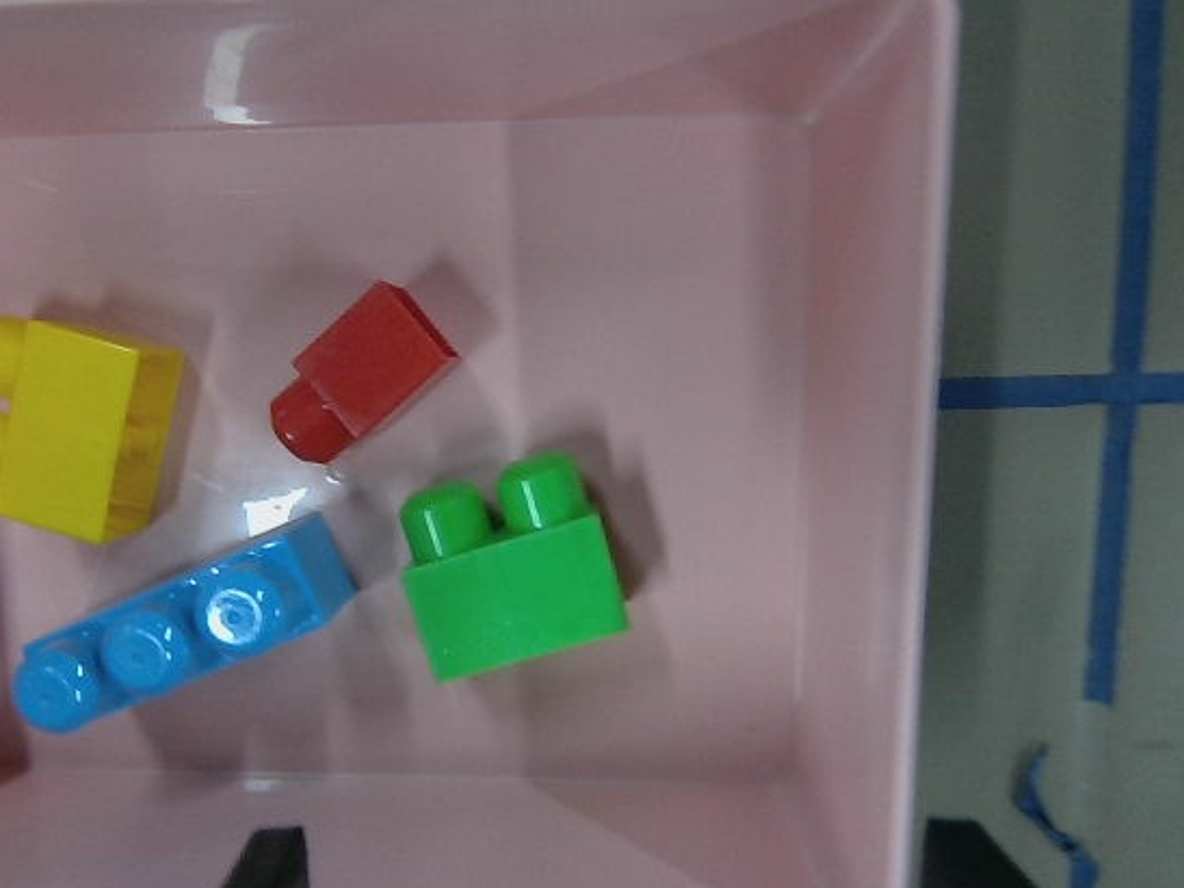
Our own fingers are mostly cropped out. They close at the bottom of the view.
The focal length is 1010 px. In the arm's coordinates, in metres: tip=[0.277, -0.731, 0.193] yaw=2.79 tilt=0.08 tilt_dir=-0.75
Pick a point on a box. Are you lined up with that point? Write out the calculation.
Box: at (652, 180)
Spot straight below the gripper: (610, 632)
Offset right in the picture ~ 0.017 m
Offset up in the picture ~ 0.140 m
Picture right, in the arm's axes = (cos(yaw), sin(yaw)) = (cos(2.79), sin(2.79)) = (-0.939, 0.344)
Picture up, in the arm's axes = (-sin(yaw), cos(yaw)) = (-0.344, -0.939)
Move = offset right * picture right + offset up * picture up = 0.017 * (-0.939, 0.344) + 0.140 * (-0.344, -0.939) = (-0.064, -0.126) m
New position = tip + move = (0.277, -0.731) + (-0.064, -0.126) = (0.213, -0.857) m
Distance to move = sqrt((-0.064)**2 + (-0.126)**2) = 0.141 m
Lined up (within 0.02 m)? 0.141 >= 0.02, so no
